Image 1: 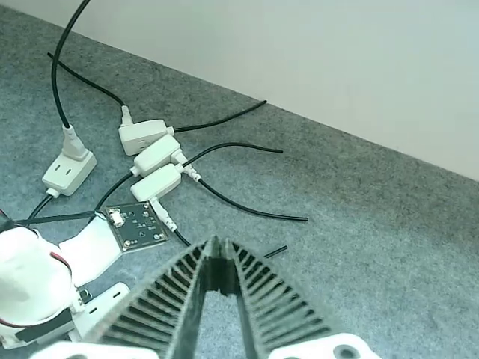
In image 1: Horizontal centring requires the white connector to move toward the right.
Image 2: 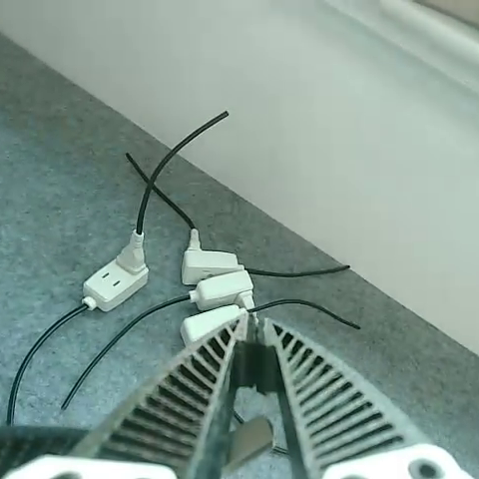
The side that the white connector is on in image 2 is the left.
